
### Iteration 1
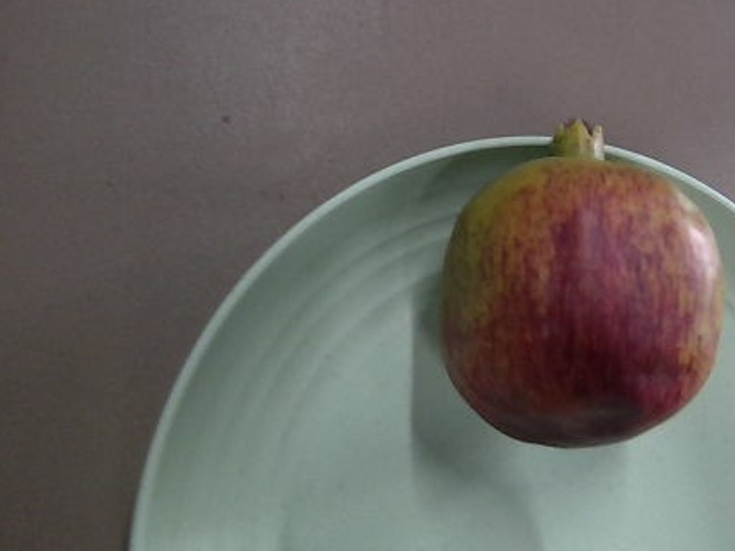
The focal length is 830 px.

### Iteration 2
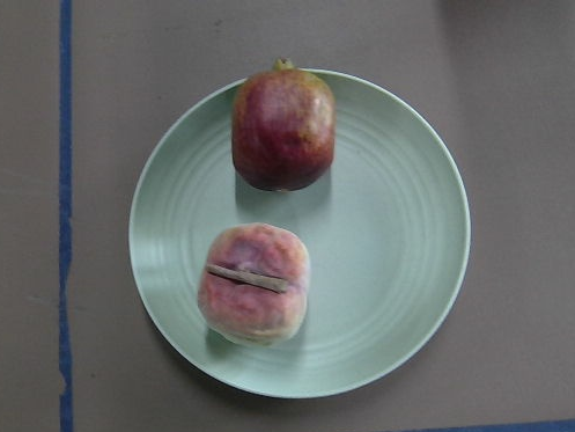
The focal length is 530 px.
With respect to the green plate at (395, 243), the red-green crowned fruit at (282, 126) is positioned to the left in the frame.
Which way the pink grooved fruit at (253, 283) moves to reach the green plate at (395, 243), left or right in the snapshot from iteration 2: right.
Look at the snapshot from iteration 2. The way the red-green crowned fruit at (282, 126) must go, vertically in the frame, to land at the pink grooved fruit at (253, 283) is down.
